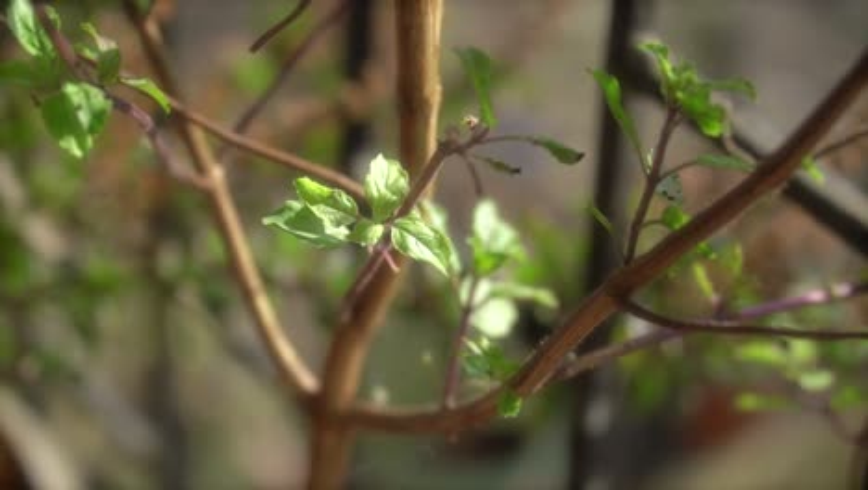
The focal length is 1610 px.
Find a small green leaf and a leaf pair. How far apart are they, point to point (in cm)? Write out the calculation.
Small green leaf: pixel (620, 110), depth: about 41.0 cm
Leaf pair: pixel (353, 227), depth: about 42.1 cm
Difference in the image plane: about 7.5 cm
Depth difference = 42.1 - 41.0 = 1.1 cm
Total distance = sqrt(difference in the image plane^2 + depth difference^2) = sqrt(7.5^2 + 1.1^2) = 7.6 cm
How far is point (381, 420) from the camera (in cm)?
55.6
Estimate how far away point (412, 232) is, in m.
0.409
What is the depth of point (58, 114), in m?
0.406
